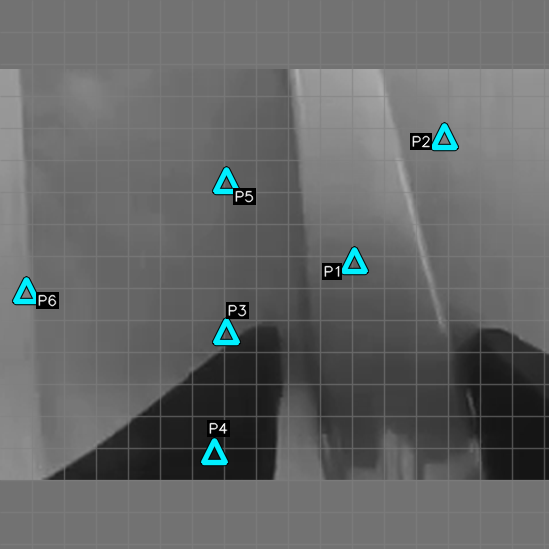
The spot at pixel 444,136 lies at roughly 8.5 centimeters from the camera.
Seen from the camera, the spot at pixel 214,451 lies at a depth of 7.5 centimeters.
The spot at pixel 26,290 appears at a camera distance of 9.1 centimeters.
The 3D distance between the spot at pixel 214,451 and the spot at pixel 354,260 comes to 2.9 centimeters.
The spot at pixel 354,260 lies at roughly 9.0 centimeters from the camera.
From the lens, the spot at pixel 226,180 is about 8.7 centimeters away.
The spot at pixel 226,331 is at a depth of 9.3 centimeters.
